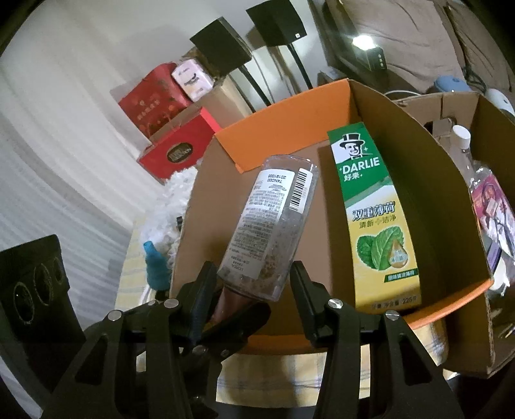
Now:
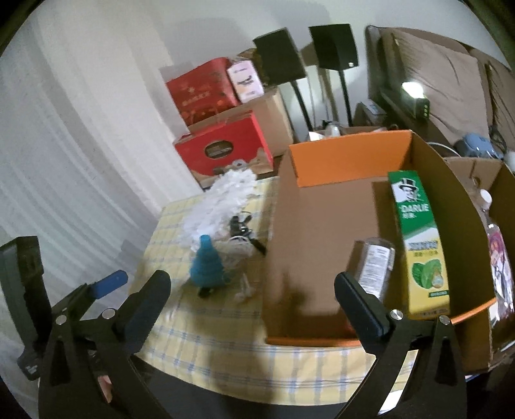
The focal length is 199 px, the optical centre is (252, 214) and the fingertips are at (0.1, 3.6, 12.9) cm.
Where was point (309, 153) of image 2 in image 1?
[238, 136]
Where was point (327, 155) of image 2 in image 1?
[257, 132]
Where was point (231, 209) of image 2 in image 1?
[178, 210]
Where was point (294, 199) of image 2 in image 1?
[231, 187]
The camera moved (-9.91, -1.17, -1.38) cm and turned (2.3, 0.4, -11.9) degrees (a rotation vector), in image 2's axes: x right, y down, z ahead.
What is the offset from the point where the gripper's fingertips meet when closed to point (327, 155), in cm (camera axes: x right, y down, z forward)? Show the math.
Match in image 1: (257, 132)
Lens distortion: too large to triangulate
Estimated depth ≈ 31.5 cm
Right of the camera ≈ 12.9 cm
Down from the camera ≈ -10.1 cm
Offset = (right, down, depth) − fingertips = (12.9, -10.1, 31.5) − (0.1, 3.6, 12.9) = (12.8, -13.7, 18.6) cm
Between the fingers? no
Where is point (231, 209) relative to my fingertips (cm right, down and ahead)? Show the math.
Match in image 1: (178, 210)
Lens distortion: too large to triangulate
Estimated depth ≈ 35.4 cm
Right of the camera = (x − centre x) × depth / focal length = (231 − 252) × 35.4 / 199 = -3.7 cm
Down from the camera = (y − centre y) × depth / focal length = (209 − 214) × 35.4 / 199 = -0.9 cm
Offset = (right, down, depth) − fingertips = (-3.7, -0.9, 35.4) − (0.1, 3.6, 12.9) = (-3.8, -4.5, 22.5) cm
Between the fingers? no
